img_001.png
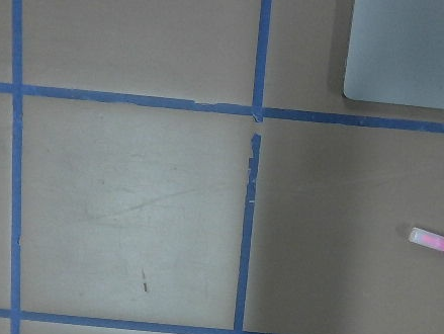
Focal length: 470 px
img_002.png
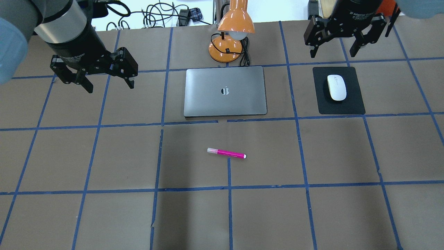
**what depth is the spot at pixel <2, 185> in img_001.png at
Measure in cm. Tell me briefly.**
Approximately 49.5 cm.

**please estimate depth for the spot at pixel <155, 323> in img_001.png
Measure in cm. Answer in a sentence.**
The depth is 51.1 cm.

